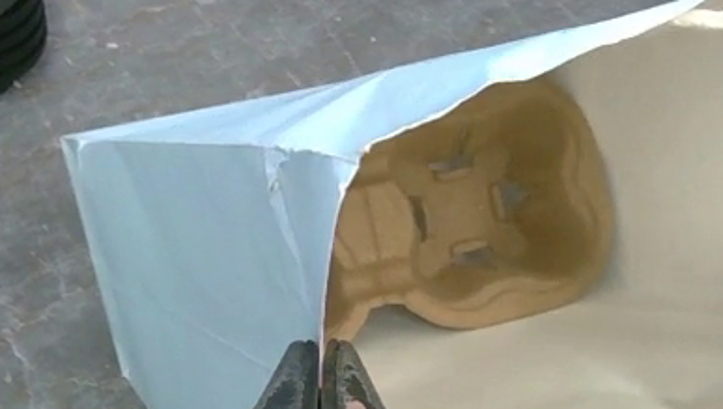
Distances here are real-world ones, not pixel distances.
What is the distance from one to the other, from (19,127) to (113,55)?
0.073 metres

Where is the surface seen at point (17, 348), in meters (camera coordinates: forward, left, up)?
(0.366, 0.160, -0.067)

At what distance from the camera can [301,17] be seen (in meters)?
0.521

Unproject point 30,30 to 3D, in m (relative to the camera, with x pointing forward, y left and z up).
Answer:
(0.415, 0.170, 0.089)

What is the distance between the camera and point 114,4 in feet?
1.606

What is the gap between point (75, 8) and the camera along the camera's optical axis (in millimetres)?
481

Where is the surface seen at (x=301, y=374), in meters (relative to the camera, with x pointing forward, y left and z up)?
(0.121, 0.009, -0.026)

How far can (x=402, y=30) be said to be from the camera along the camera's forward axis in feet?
1.762

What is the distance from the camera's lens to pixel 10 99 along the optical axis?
0.436 meters

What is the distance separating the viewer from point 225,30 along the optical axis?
1.639 ft

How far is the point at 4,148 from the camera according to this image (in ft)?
1.376

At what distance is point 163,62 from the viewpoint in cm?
47.5

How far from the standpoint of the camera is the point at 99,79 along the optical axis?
1.502ft
